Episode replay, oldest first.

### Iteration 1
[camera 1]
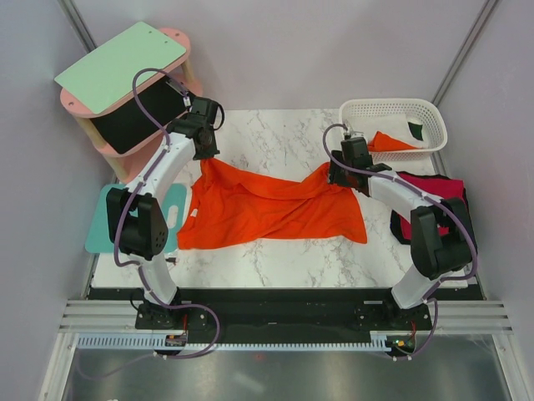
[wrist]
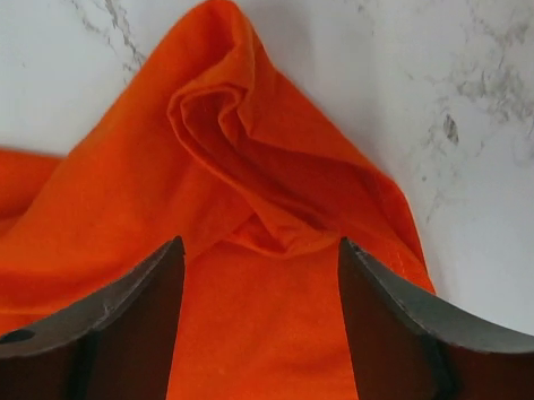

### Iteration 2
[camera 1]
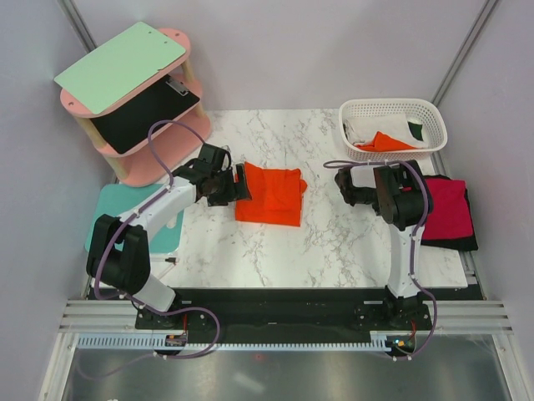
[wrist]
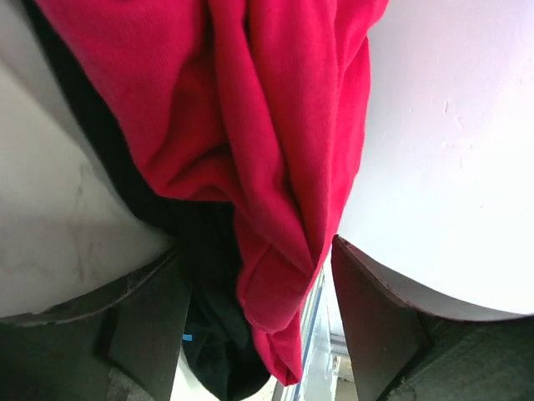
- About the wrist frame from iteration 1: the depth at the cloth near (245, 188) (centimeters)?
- Roughly 20.2 cm.
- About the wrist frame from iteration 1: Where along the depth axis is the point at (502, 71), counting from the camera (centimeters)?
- 19.3 cm, roughly.
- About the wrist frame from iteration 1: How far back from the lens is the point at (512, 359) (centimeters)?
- Its depth is about 4.5 cm.
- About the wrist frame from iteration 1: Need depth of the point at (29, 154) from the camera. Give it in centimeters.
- I'd say 23.1 cm.
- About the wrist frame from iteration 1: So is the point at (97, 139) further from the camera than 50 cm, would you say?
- no
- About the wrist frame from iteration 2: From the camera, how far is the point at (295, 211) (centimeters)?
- Its depth is about 10.1 cm.
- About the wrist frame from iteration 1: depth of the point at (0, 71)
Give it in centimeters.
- Roughly 22.9 cm.
